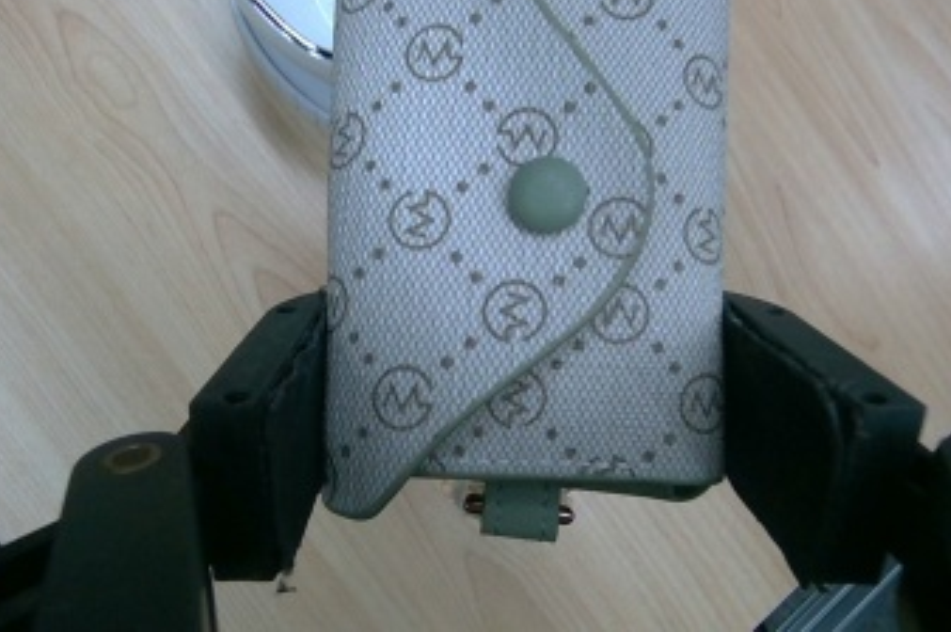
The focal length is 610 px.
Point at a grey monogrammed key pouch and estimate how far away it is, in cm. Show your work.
Position in the image: (529, 114)
Edge pixels: (332, 232), (721, 238)
Size in pixels = sqrt((721 - 332)^2 + (238 - 232)^2) = 389 px
True size ≈ 5.5 cm
Distance = focal length * true size / size in pixels = 610 * 5.5 / 389 = 8.6 cm
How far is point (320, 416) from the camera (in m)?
0.09
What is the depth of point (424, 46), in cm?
8.4
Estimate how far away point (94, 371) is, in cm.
23.2
